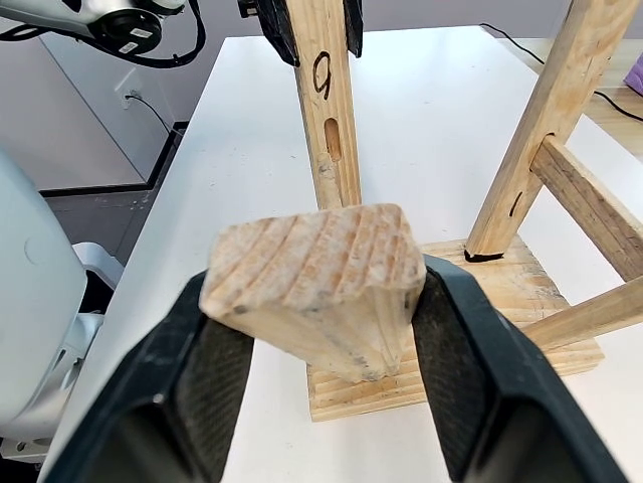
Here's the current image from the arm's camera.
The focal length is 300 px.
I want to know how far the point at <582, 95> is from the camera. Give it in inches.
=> Its depth is about 6.6 in.
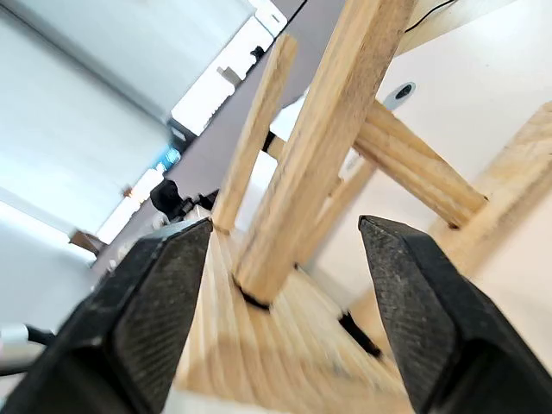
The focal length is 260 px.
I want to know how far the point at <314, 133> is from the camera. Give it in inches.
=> Its depth is about 4.2 in.
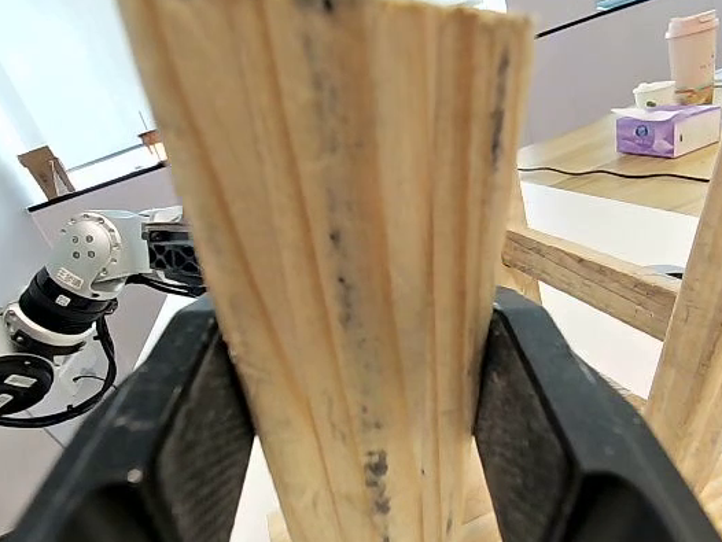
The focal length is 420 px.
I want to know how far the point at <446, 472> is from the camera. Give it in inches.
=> Its depth is about 3.2 in.
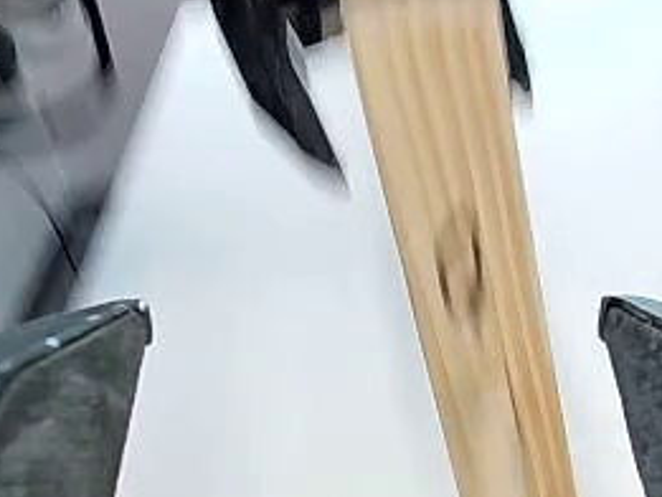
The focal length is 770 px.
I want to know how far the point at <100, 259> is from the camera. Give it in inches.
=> Its depth is about 22.7 in.
